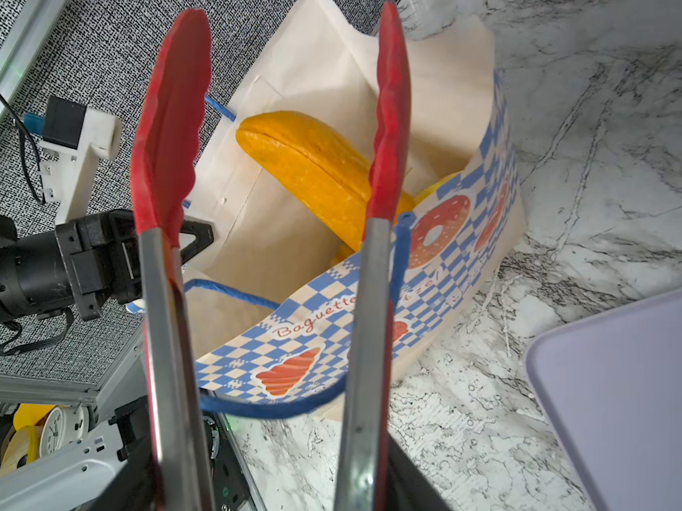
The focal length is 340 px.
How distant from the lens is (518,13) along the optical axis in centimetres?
49.8

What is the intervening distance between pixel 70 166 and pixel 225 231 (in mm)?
124

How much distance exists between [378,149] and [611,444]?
1.109ft

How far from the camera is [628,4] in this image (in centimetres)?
43.9

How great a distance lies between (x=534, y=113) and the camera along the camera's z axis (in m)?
0.443

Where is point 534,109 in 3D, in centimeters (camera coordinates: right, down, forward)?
(21.5, -15.9, 44.5)

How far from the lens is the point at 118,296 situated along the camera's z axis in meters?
0.226

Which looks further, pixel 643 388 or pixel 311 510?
pixel 311 510

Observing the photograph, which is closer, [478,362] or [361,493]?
[361,493]

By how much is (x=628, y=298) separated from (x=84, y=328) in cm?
79.7

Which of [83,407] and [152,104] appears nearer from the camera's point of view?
[152,104]

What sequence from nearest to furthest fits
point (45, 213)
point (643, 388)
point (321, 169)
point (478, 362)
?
point (321, 169) < point (643, 388) < point (478, 362) < point (45, 213)

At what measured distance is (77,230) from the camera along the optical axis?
19.7 cm

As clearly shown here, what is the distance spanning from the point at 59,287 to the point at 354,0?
667 millimetres

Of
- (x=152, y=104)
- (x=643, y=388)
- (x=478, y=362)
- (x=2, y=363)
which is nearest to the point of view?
(x=152, y=104)

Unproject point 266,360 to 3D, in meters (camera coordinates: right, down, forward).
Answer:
(-0.051, 0.065, 0.218)

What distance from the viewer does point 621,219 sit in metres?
0.375

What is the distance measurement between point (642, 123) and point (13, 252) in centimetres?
56.3

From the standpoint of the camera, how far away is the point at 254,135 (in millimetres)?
252

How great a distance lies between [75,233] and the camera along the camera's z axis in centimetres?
19.4

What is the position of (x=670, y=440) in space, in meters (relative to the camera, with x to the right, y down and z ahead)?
(0.238, 0.129, 0.310)

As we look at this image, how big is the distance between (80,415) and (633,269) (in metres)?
0.902

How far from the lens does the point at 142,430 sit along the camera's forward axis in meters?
0.376
